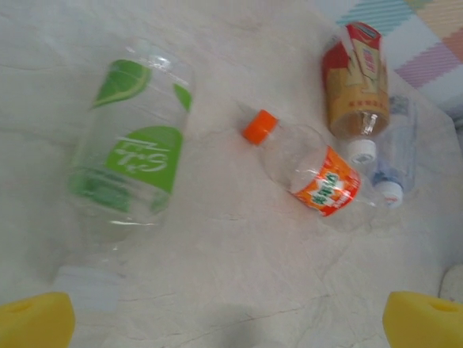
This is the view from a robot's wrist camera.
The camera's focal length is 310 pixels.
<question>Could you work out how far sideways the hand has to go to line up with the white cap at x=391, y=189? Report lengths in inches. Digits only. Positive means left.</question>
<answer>-7.5</answer>
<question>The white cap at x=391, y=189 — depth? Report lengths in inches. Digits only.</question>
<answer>14.0</answer>
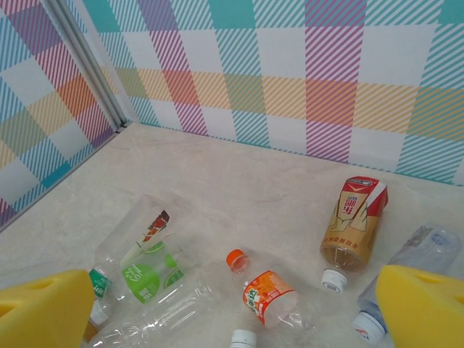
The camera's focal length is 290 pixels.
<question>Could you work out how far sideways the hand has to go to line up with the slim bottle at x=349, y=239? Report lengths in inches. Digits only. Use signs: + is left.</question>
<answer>-6.2</answer>
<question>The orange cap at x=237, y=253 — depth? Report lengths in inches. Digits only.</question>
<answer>17.0</answer>
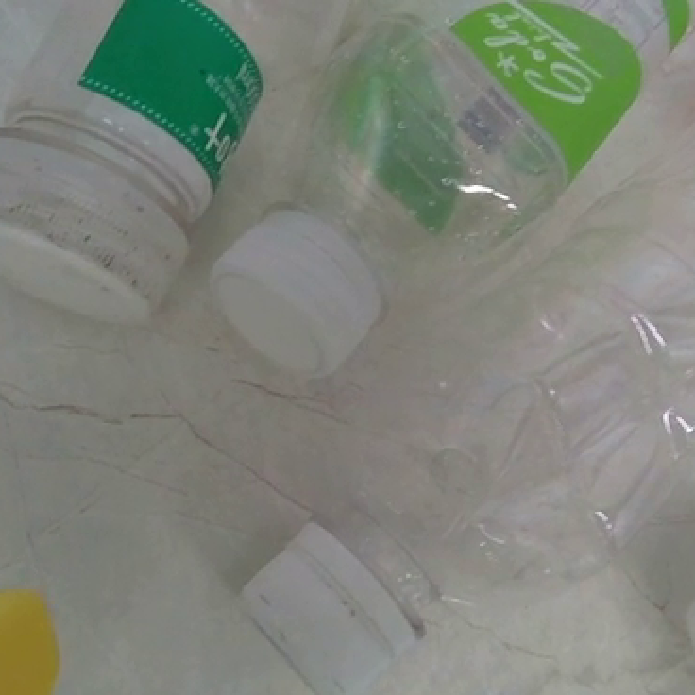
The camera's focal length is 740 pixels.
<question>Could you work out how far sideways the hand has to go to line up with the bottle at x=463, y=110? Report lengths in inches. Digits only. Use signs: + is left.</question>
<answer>-0.3</answer>
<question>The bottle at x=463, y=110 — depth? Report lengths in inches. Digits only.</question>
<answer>5.9</answer>
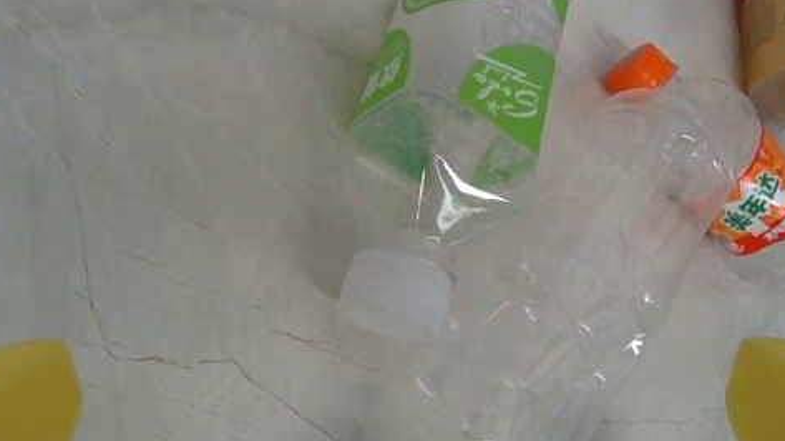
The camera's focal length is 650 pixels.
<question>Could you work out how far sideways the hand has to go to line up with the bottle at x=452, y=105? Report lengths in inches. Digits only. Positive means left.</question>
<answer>-0.6</answer>
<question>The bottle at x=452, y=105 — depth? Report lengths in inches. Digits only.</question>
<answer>7.8</answer>
